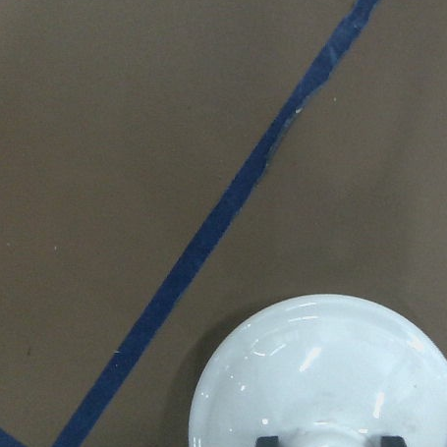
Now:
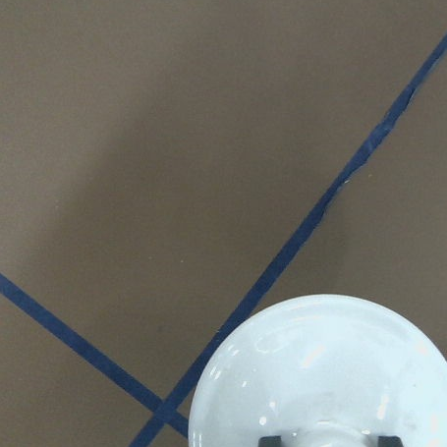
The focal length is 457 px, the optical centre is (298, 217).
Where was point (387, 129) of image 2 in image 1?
[358, 25]
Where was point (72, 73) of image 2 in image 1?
out of view
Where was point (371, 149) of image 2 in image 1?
[335, 59]
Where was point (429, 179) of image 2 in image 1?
[429, 98]
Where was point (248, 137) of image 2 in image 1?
[145, 53]
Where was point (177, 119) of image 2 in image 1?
[39, 35]
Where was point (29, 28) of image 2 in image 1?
out of view
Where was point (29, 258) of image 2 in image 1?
out of view
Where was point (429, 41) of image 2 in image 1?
out of view
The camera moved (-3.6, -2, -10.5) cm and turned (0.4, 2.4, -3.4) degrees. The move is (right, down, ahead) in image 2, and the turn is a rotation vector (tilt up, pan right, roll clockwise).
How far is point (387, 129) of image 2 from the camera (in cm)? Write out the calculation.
Same point in image 1: (358, 25)
Lens distortion: small
Without the rotation = (358, 25) rotated by (-0.4, -2.4, 3.4) degrees = (350, 33)
Shift in y = 33 - 129 = -96 px
Pixels from centre = 33 - 217 = -184 px
Depth = (focal length * move down - pixels from centre * move ahead) / shift = (457 * (-2) - (-184) * (-10.5)) / (-96) = (-914 - 1932) / (-96) = -2846 / (-96) = 29.6 cm
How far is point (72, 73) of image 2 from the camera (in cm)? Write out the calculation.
Same point in image 1: out of view, so can't triangulate
Depth: about 29.6 cm
